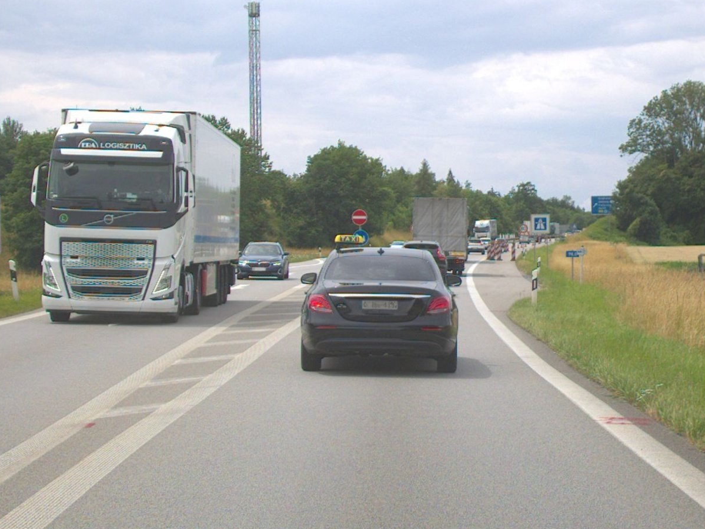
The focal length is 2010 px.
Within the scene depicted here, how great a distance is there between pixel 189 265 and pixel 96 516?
26.8 meters

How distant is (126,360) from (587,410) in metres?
8.00

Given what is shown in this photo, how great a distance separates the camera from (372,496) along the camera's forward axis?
11.7 meters

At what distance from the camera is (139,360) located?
24.4m

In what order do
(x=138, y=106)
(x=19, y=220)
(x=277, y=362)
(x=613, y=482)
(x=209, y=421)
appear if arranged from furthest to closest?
(x=19, y=220) > (x=138, y=106) > (x=277, y=362) > (x=209, y=421) > (x=613, y=482)

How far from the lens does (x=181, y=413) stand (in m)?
17.2

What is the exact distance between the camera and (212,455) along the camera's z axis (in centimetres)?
1387

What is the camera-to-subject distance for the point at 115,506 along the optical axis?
11433 mm

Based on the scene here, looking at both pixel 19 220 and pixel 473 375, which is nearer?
pixel 473 375

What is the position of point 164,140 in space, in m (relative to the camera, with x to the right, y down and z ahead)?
(-3.51, -2.29, 37.76)

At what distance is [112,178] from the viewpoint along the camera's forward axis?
38.9 m

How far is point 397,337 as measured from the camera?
21.8 meters

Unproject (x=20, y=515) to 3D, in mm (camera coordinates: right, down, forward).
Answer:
(-1787, 1346, 10907)

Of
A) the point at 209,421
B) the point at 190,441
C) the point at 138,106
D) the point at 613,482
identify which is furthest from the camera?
the point at 138,106

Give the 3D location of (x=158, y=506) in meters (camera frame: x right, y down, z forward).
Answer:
(-1.09, 1.35, 11.35)

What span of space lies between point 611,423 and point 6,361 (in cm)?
976

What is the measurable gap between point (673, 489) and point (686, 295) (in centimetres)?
2919

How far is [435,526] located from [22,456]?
433 centimetres

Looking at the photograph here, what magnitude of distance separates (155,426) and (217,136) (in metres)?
24.9

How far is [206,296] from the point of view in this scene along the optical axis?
38690 mm

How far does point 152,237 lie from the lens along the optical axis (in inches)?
1476

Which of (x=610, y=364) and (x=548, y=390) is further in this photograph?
(x=610, y=364)

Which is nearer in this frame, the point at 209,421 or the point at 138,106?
the point at 209,421
